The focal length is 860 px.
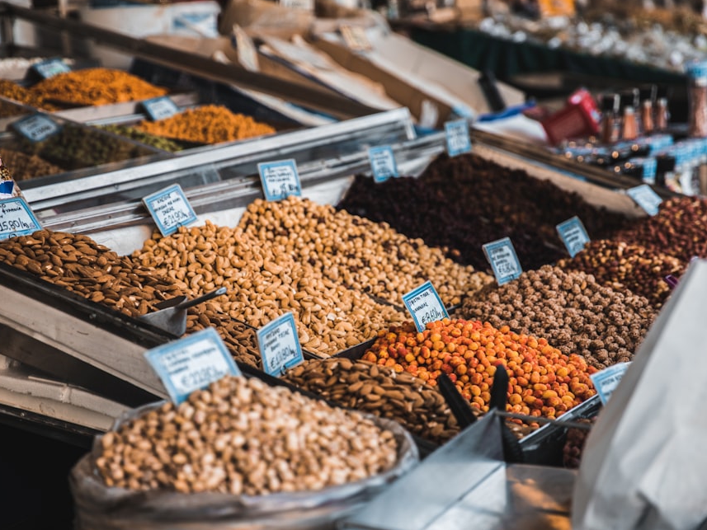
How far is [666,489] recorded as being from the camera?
131 centimetres

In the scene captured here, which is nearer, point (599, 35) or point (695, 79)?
point (695, 79)

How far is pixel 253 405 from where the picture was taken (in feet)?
4.75

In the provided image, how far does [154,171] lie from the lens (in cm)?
267

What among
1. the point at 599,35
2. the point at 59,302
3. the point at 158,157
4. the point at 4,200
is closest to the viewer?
the point at 59,302

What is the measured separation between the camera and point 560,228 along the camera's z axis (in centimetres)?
301

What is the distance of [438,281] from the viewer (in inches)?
109

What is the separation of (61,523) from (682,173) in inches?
124

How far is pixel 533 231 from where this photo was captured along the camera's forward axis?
318cm

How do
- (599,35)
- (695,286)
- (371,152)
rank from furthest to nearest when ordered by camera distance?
(599,35), (371,152), (695,286)

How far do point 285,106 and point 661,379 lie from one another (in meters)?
3.03

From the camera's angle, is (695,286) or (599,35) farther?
(599,35)

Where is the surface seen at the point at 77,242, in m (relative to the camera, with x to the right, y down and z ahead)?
(-0.72, -0.06, 2.26)

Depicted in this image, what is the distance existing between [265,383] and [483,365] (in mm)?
577

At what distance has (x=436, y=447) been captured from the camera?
5.28 feet

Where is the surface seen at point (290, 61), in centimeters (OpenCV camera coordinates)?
(-36, -116, 487)

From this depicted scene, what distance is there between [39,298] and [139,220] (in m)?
0.67

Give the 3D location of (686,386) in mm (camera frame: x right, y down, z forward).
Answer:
(507, 185, 1299)

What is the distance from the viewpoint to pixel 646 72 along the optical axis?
6.12 m

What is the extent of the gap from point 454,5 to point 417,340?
21.5 feet

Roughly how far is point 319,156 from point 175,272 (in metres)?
1.03

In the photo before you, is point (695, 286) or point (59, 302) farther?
point (59, 302)

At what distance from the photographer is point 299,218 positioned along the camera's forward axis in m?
2.90
